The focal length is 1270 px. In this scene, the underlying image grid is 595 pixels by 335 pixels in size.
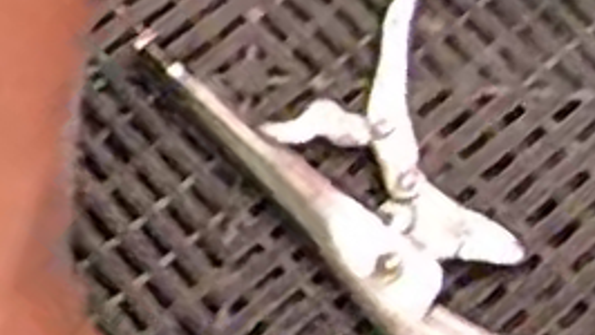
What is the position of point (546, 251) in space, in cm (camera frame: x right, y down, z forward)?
(10.1, 3.4, 51.2)

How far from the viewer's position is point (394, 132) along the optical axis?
516 millimetres

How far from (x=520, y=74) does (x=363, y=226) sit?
0.100m

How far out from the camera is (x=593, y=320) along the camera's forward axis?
502 mm

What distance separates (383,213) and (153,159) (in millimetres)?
101

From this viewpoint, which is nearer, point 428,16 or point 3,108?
point 3,108

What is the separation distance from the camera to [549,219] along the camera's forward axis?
51.9cm

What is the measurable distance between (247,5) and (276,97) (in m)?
0.049

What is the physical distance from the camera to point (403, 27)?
53.5 cm

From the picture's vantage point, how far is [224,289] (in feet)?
1.679

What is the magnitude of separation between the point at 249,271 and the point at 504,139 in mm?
120

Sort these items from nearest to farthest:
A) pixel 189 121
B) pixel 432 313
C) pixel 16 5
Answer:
pixel 16 5, pixel 432 313, pixel 189 121

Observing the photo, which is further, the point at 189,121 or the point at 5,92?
the point at 189,121

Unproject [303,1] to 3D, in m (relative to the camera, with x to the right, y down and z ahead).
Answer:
(0.003, -0.073, 0.562)

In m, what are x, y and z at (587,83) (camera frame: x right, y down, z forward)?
(0.123, -0.036, 0.537)

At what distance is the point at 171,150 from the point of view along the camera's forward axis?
0.535 metres

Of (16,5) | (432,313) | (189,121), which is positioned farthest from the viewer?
(189,121)

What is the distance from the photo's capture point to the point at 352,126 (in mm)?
520

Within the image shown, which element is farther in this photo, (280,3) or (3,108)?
(280,3)

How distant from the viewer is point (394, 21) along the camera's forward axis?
1.762ft

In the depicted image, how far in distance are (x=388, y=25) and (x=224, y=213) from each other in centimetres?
10.5

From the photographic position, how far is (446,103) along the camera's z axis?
21.08 inches
